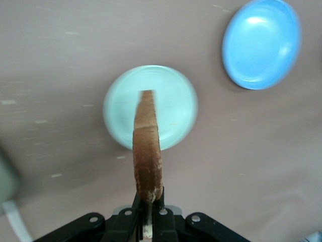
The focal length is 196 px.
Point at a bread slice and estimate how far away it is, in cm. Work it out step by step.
Location: (147, 151)
Endpoints: (132, 147), (159, 146)
Span in pixels = √((159 - 132)² + (147 - 146)²) = 27 px
Physical span ≈ 1.8 cm
Distance from the camera = focal length · physical span / span in pixels = 196 · 1.8 / 27 = 13.1 cm
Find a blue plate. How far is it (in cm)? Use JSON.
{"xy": [261, 45], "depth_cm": 46.8}
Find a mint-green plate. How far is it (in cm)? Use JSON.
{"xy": [173, 106], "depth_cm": 46.4}
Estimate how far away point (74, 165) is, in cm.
46.1
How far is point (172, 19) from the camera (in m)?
0.407
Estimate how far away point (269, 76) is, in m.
0.496
